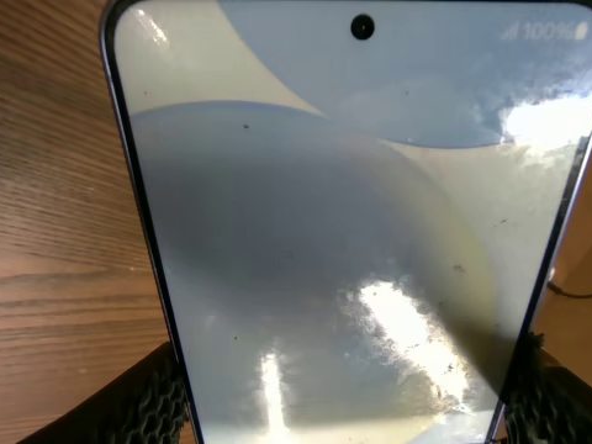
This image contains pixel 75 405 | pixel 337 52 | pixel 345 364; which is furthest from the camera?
pixel 75 405

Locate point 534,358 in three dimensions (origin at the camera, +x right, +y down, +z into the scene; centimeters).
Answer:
(4.6, 2.6, 7.3)

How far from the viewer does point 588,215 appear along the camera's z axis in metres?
0.689

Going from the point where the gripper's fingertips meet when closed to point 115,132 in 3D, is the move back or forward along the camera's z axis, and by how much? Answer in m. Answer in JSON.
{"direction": "forward", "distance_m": 0.112}

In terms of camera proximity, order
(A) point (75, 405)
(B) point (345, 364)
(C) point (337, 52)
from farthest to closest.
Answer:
(A) point (75, 405)
(B) point (345, 364)
(C) point (337, 52)

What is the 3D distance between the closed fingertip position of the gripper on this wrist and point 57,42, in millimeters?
174

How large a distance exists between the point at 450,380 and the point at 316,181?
54 millimetres

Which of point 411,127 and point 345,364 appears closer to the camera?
point 411,127

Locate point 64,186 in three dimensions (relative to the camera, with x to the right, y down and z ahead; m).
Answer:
(-0.114, -0.017, 0.209)

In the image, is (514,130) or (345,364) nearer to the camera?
(514,130)

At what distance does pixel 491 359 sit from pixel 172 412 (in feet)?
0.230

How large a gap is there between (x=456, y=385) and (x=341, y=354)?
0.089ft

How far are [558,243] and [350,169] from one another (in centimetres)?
4.0

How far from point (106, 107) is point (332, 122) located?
6.72 inches

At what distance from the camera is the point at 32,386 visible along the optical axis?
262mm

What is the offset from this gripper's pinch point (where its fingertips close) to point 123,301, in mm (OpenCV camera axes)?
(-116, 17, 169)

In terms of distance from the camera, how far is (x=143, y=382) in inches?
3.09

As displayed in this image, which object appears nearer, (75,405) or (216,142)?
(216,142)

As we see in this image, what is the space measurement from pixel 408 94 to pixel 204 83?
3.1cm

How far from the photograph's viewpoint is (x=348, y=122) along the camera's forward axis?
62 mm

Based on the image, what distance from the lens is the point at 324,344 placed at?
83 mm

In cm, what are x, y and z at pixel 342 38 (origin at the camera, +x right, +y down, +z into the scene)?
(0.7, -2.6, 5.7)

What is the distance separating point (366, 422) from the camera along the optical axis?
9.2 centimetres

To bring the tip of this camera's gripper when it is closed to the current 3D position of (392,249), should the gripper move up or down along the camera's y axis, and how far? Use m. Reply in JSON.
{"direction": "up", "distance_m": 0.029}

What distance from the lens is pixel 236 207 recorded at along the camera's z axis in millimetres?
71

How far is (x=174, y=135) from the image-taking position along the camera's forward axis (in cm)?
6.6

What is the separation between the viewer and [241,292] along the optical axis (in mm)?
79
